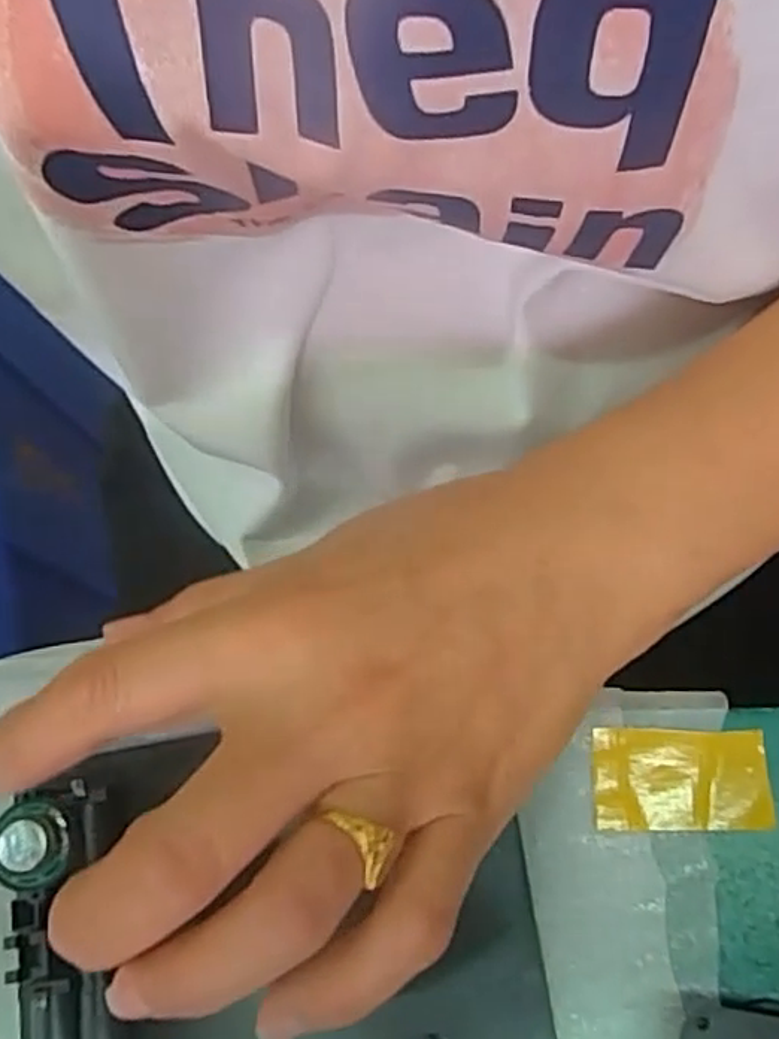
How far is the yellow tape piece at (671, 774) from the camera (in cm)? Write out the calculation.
Edges: (591, 779), (770, 779)
Real size ≈ 4.8 cm
Size in pixels = 770 - 591 = 179 px
Focal length ≈ 880 px
Distance from the camera = focal length * real size / size in pixels = 880 * 4.8 / 179 = 23.6 cm
